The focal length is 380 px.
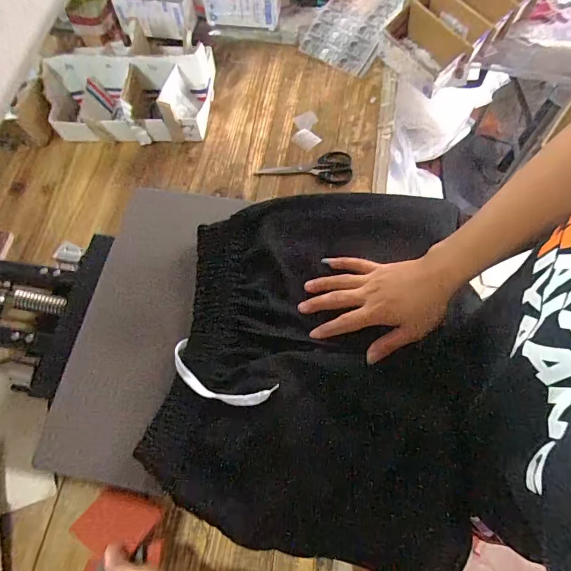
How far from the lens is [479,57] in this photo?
822 mm

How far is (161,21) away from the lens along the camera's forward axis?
0.825m

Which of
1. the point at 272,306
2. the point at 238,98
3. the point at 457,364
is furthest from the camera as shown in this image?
the point at 238,98

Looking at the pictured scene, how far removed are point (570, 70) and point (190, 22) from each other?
0.841m

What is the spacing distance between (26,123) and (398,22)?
2.571ft

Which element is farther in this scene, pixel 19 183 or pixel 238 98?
pixel 238 98

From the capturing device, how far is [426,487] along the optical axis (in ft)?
1.282

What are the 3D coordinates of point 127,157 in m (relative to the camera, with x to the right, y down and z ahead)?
(-0.318, -0.256, 0.760)

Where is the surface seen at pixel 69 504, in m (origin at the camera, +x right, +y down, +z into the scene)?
(-0.302, 0.305, 0.527)

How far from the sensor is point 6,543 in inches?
19.63

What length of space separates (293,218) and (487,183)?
1.356 metres

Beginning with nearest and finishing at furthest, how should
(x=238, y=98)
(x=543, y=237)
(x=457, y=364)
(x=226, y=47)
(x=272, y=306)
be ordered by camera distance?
1. (x=543, y=237)
2. (x=457, y=364)
3. (x=272, y=306)
4. (x=238, y=98)
5. (x=226, y=47)

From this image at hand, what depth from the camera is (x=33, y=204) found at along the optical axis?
74.1cm

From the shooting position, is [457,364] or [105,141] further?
[105,141]

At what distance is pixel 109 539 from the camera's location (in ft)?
1.499

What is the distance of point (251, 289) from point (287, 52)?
0.675 m

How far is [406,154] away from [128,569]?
139.9cm

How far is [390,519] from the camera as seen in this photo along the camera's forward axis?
0.391 metres

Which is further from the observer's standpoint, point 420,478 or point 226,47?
point 226,47

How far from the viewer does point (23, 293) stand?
22.37 inches

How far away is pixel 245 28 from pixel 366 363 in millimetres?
837

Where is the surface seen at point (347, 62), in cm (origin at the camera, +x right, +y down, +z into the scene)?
(13.9, -49.8, 84.9)

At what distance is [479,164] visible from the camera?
1.584 m
